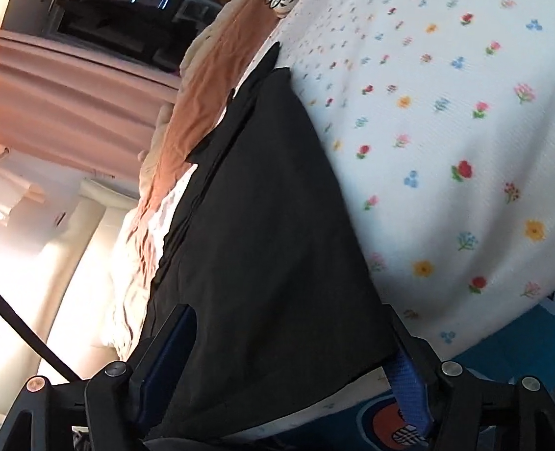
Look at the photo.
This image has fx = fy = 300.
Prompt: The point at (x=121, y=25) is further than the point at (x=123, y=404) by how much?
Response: About 1.5 meters.

